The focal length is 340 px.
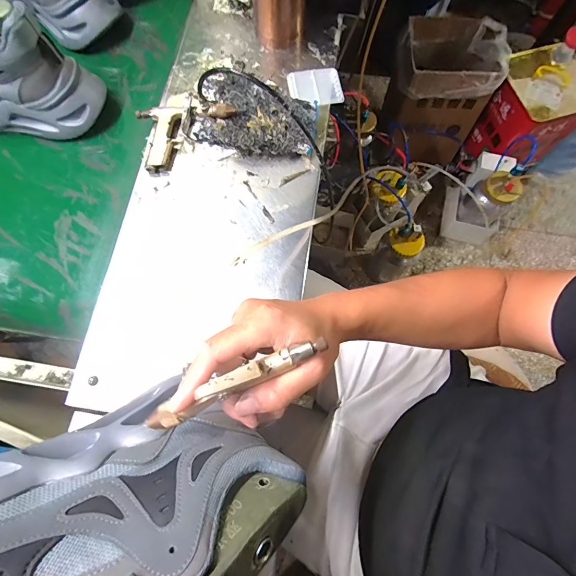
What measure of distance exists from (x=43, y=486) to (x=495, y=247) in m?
1.357

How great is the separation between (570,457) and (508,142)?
114.0 cm

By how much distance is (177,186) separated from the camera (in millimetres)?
436

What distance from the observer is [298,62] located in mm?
497

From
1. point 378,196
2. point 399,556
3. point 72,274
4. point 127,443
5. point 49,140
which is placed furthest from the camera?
point 378,196

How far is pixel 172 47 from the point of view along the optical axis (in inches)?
20.67

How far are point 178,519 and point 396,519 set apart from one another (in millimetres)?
214

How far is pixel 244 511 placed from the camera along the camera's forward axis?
8.54 inches

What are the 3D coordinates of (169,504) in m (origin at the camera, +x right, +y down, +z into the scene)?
(-0.073, 0.133, 0.206)

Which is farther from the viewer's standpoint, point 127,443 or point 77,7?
point 77,7

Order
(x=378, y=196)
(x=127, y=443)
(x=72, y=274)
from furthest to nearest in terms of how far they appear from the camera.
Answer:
(x=378, y=196)
(x=72, y=274)
(x=127, y=443)

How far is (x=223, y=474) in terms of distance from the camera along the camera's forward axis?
0.230 m

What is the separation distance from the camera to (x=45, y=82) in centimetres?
41.1

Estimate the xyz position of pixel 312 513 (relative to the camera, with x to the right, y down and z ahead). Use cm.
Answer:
(3.1, 28.2, 42.2)

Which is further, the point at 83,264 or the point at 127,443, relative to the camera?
the point at 83,264

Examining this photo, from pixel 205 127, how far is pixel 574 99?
3.488 ft

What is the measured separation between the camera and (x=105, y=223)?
0.438m

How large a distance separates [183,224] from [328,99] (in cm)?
27.2

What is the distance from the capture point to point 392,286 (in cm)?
30.3

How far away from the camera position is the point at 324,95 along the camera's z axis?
48.2cm

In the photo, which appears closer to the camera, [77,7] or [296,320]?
[296,320]

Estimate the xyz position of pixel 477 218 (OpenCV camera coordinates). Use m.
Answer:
(0.607, -0.223, 1.078)

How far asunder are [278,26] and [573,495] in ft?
1.923
